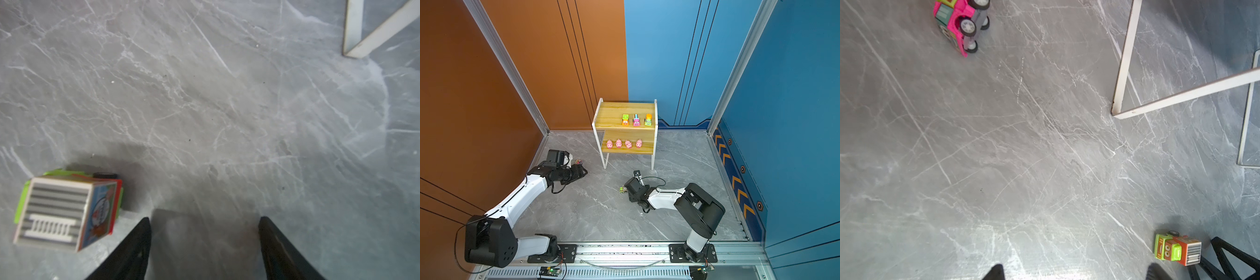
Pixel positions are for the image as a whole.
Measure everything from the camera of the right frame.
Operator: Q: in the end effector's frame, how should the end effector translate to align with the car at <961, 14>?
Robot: 8.1cm left and 10.6cm up.
